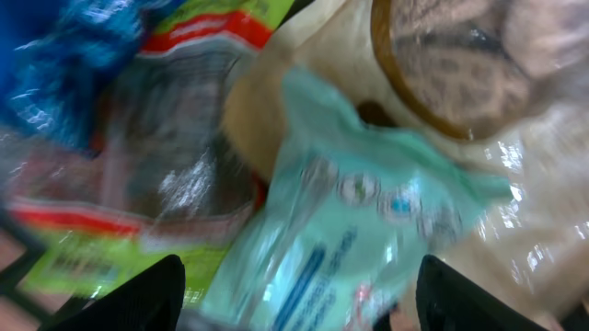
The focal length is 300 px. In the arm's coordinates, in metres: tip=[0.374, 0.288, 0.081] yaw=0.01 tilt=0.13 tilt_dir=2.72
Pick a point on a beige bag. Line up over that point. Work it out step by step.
Beige bag: at (522, 256)
Spot straight below the gripper: (297, 243)
Error right in the picture ≈ 0.085 m
Error up in the picture ≈ -0.006 m
Picture right, in the arm's axes = (cos(yaw), sin(yaw)) = (cos(0.01), sin(0.01)) = (1.000, 0.010)
Picture up, in the arm's axes = (-sin(yaw), cos(yaw)) = (-0.010, 1.000)
Move = error right · picture right + error up · picture up = 0.085 · (1.000, 0.010) + (-0.006) · (-0.010, 1.000) = (0.085, -0.005) m
New position = tip + move = (0.374, 0.288) + (0.085, -0.005) = (0.459, 0.283) m
Distance to move = √(0.085² + (-0.005)²) = 0.085 m
Lined up before moving (within 0.02 m)? 0.085 ≥ 0.02, so no
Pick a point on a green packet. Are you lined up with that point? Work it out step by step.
Green packet: at (375, 202)
Spot straight below the gripper: (297, 243)
Error right in the picture ≈ 0.025 m
Error up in the picture ≈ 0.019 m
Picture right, in the arm's axes = (cos(yaw), sin(yaw)) = (cos(0.01), sin(0.01)) = (1.000, 0.010)
Picture up, in the arm's axes = (-sin(yaw), cos(yaw)) = (-0.010, 1.000)
Move = error right · picture right + error up · picture up = 0.025 · (1.000, 0.010) + 0.019 · (-0.010, 1.000) = (0.025, 0.019) m
New position = tip + move = (0.374, 0.288) + (0.025, 0.019) = (0.399, 0.307) m
Distance to move = √(0.025² + 0.019²) = 0.031 m
Lined up (within 0.02 m)? 0.031 ≥ 0.02, so no
